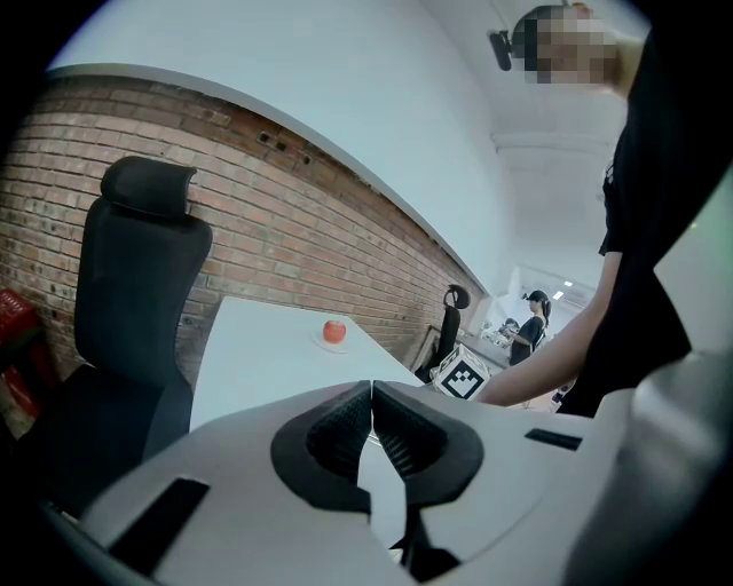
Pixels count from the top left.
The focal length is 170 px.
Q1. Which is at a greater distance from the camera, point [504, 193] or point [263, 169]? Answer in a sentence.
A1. Measured from the camera, the farther of point [504, 193] and point [263, 169] is point [504, 193].

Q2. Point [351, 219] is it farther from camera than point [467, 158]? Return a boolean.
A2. false

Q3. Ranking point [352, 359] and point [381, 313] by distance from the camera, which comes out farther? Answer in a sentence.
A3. Measured from the camera, the farther of point [352, 359] and point [381, 313] is point [381, 313].

